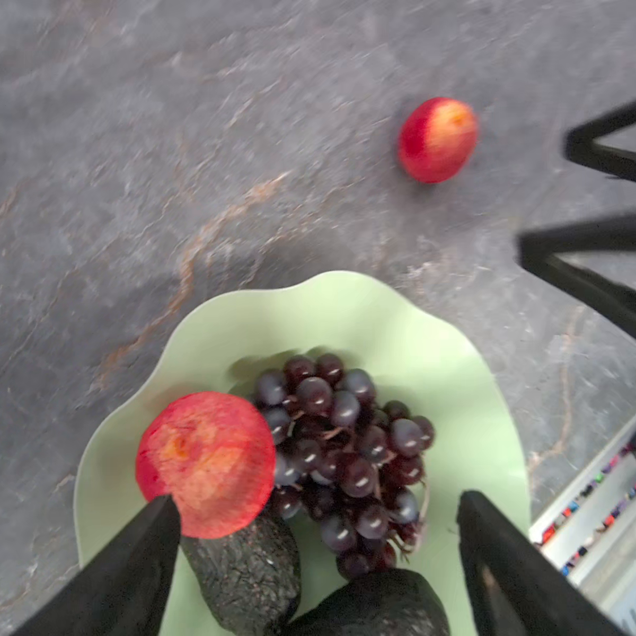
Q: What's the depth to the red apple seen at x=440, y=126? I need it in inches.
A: 9.4 in
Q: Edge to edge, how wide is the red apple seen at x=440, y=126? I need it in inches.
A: 1.9 in
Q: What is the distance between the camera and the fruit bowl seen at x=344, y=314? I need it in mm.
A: 202 mm
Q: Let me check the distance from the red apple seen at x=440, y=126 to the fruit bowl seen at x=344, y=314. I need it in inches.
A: 5.5 in
